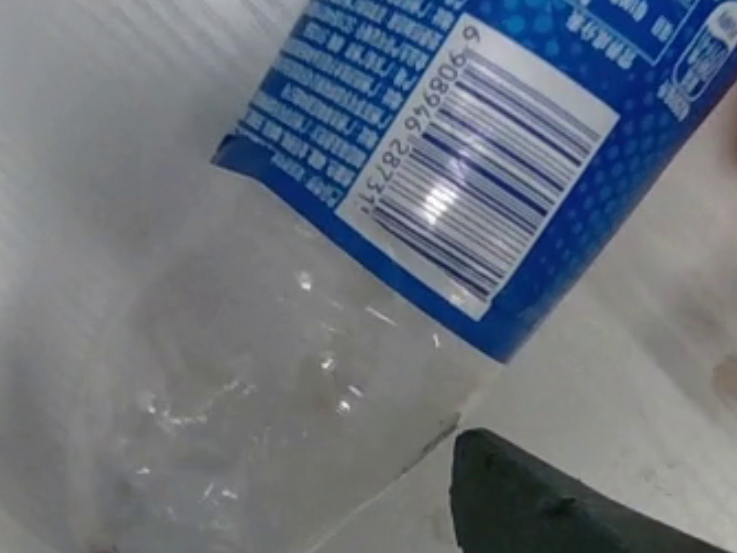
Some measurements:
Prompt: Is the spot at pixel (x=386, y=329) nearer than 200 mm to the camera or not?
A. Yes
B. No
Response: A.

Prompt: Is the spot at pixel (x=185, y=234) nearer than 430 mm to the camera or not?
A. No
B. Yes
Response: B.

Prompt: Is the spot at pixel (x=130, y=225) nearer than 320 mm to the camera or not?
A. No
B. Yes
Response: B.

Prompt: Is the spot at pixel (x=174, y=69) nearer than 100 mm to the camera or not?
A. No
B. Yes
Response: A.

Prompt: Is the spot at pixel (x=427, y=503) nearer than 90 mm to the camera or not?
A. No
B. Yes
Response: A.

Prompt: Is the spot at pixel (x=705, y=483) nearer than 100 mm to the camera or not?
A. No
B. Yes
Response: A.

